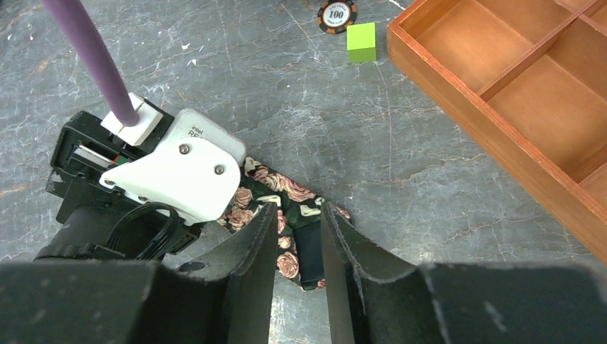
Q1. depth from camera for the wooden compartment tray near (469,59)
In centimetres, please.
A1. 26.6

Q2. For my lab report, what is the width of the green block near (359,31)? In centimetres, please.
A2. 2.5

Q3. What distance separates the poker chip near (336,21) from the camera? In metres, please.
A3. 0.307

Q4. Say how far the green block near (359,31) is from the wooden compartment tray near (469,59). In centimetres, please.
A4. 9.8

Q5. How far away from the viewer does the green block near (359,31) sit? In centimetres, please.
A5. 27.5

